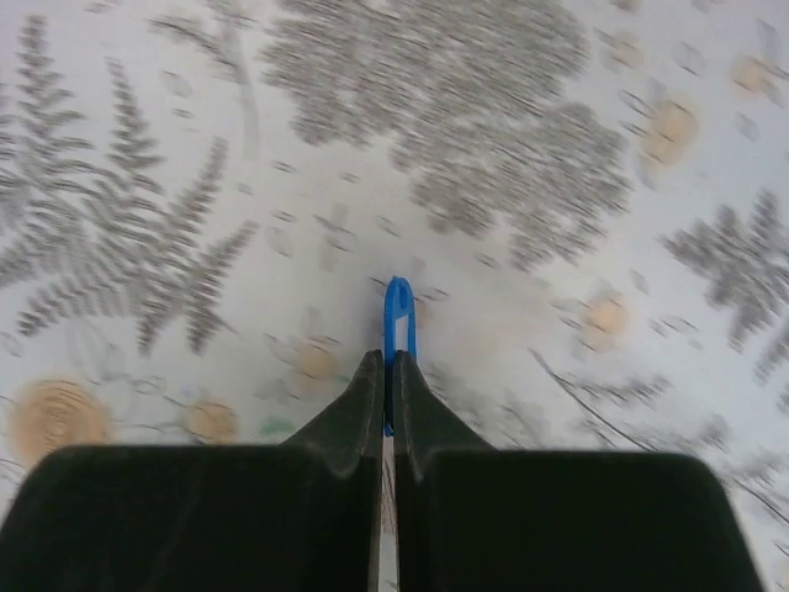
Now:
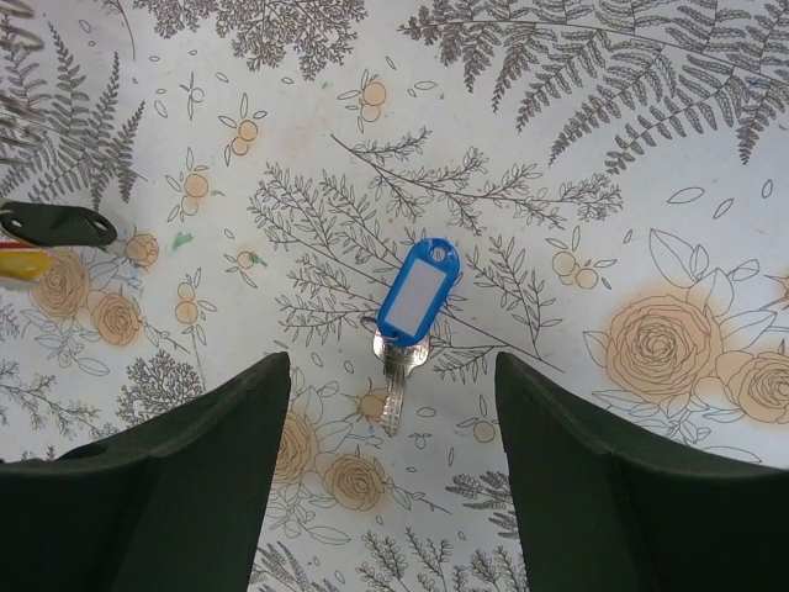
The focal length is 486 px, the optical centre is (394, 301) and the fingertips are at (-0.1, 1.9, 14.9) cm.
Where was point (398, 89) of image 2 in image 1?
[642, 319]
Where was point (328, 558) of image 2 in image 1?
out of view
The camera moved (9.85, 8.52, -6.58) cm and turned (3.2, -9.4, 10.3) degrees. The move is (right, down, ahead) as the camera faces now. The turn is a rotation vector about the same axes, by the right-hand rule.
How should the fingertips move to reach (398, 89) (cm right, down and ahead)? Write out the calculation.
In image 1: (642, 319)
Lens distortion: small
With the camera's turn undone = (642, 319) rotated by (-3.2, 9.4, -10.3) degrees = (754, 292)
Shift in x = 754 - 398 = 356 px
Pixels from centre = 754 - 394 = 360 px
Depth = (focal length · move right - pixels from centre · move ahead) / shift = (486 · 9.85 - 360 · (-6.58)) / 356 = (4787.1 - (-2368.8)) / 356 = 7155.9 / 356 = 20.1 cm
Right of the camera = (x - centre x) · depth / focal length = (398 - 394) · 20.1 / 486 = 0.2 cm
Down from the camera = (y - centre y) · depth / focal length = (89 - 301) · 20.1 / 486 = -8.8 cm
From the fingertips = (right, down, depth) - fingertips = (0.2, -8.8, 20.1) - (-0.1, 1.9, 14.9) = (0.3, -10.7, 5.2) cm
Between the fingers? no
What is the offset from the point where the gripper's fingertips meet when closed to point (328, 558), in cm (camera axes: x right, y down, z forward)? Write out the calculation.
In image 1: out of view, so can't triangulate
Depth by eye ≈ 22.8 cm
Right of the camera = (x - centre x) · depth / focal length = (328 - 394) · 22.8 / 486 = -3.1 cm
Down from the camera = (y - centre y) · depth / focal length = (558 - 301) · 22.8 / 486 = 12.1 cm
From the fingertips = (right, down, depth) - fingertips = (-3.1, 12.1, 22.8) - (-0.1, 1.9, 14.9) = (-3.0, 10.2, 7.9) cm
Between the fingers? no
